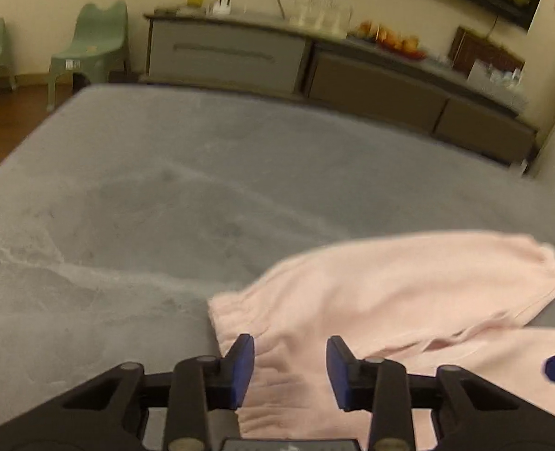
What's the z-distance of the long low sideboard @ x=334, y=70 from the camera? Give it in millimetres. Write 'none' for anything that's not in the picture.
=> 1195
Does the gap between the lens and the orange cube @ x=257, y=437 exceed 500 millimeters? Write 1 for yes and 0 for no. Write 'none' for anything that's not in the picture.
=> none
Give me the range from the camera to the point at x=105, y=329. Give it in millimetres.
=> 174
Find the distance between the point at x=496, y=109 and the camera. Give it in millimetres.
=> 1232
